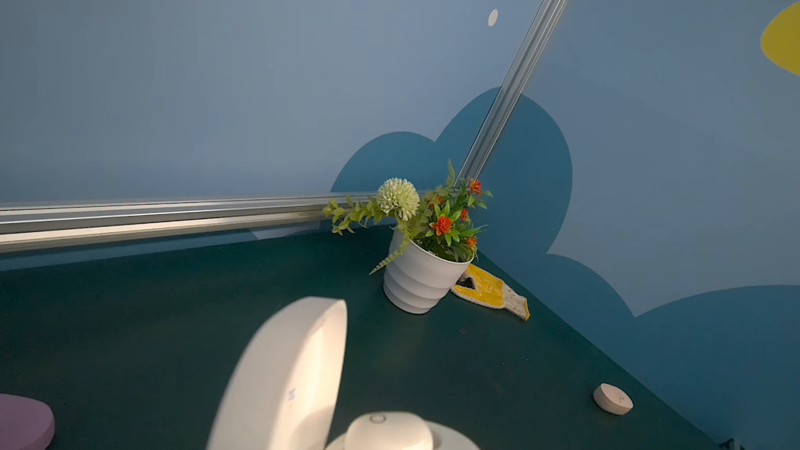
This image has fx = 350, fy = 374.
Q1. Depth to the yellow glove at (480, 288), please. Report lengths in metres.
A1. 0.689

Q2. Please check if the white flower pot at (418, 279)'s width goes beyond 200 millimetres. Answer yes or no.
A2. no

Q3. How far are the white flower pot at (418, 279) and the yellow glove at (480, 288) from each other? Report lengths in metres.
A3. 0.225

